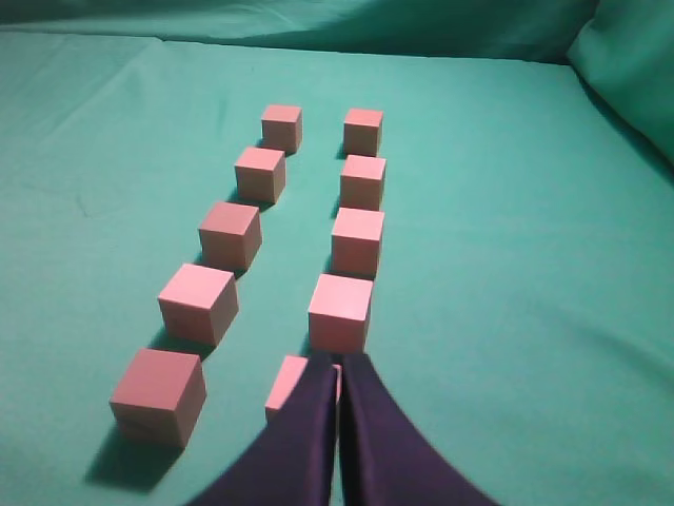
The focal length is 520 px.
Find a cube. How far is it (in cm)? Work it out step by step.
Position in the image: (158, 400)
Edge pixels: (115, 386), (202, 404)
Size in pixels = √((202 − 115)² + (404 − 386)²) = 89 px
True size ≈ 4.1 cm
Distance = focal length × true size / size in pixels = 520 × 4.1 / 89 = 24.0 cm
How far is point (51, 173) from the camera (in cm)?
41.7
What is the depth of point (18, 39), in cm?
67.7
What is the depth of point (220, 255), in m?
0.329
